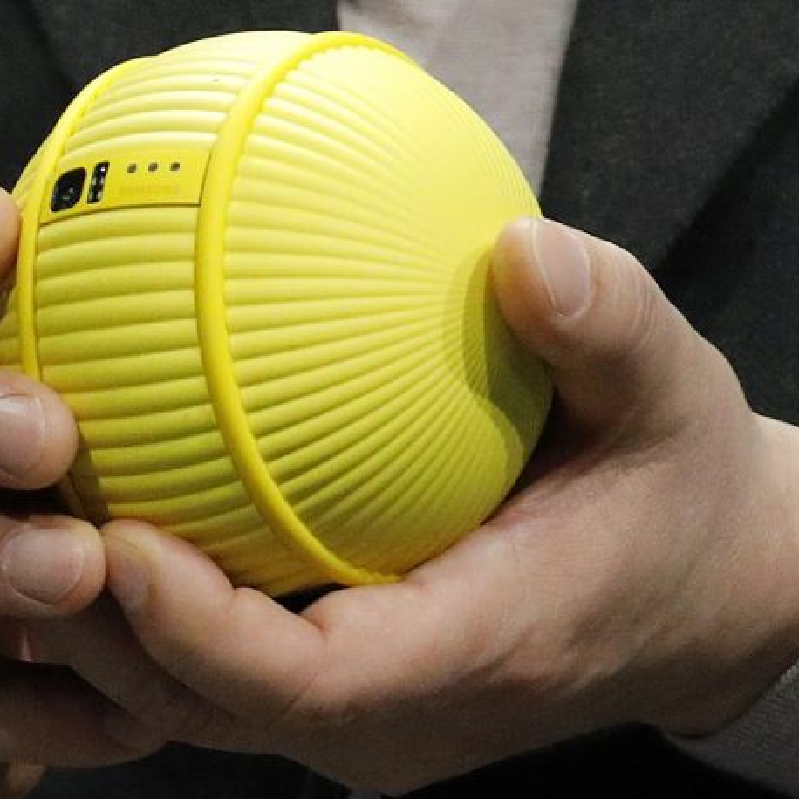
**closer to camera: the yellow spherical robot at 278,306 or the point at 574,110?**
the yellow spherical robot at 278,306

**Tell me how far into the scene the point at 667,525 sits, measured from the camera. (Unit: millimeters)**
514mm

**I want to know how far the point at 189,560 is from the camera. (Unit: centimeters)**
46.9cm

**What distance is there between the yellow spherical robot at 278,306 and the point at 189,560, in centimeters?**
5.0cm

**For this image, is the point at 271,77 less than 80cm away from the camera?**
yes

